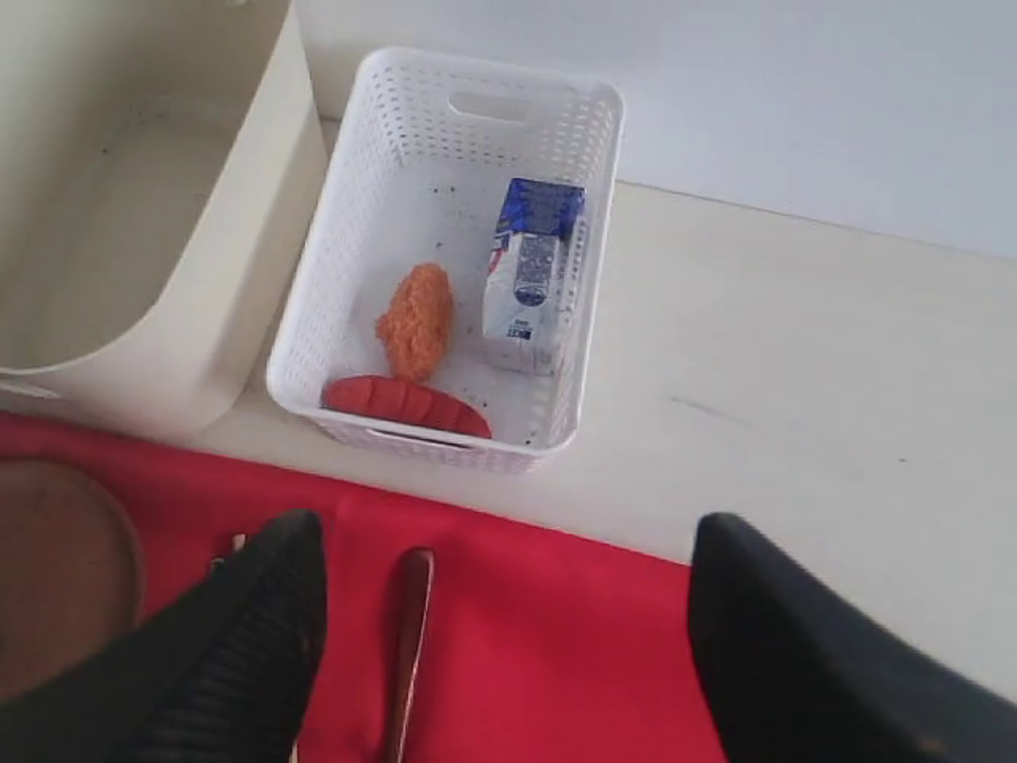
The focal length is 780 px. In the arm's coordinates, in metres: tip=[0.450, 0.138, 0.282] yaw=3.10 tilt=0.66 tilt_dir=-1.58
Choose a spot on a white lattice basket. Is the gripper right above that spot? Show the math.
White lattice basket: pixel (439, 131)
Where the gripper would land: (506, 590)
Gap right in the picture ≈ -0.045 m
Gap up in the picture ≈ 0.268 m
Picture right, in the arm's axes = (cos(yaw), sin(yaw)) = (cos(3.10), sin(3.10)) = (-0.999, 0.042)
Picture up, in the arm's axes = (-sin(yaw), cos(yaw)) = (-0.042, -0.999)
Move = gap right · picture right + gap up · picture up = -0.045 · (-0.999, 0.042) + 0.268 · (-0.042, -0.999) = (0.034, -0.270) m
Goal = tip + move = (0.450, 0.138) + (0.034, -0.270) = (0.484, -0.132) m
Distance to move = √(0.034² + (-0.270)²) = 0.272 m
Lined up (within 0.02 m)? 0.272 ≥ 0.02, so no
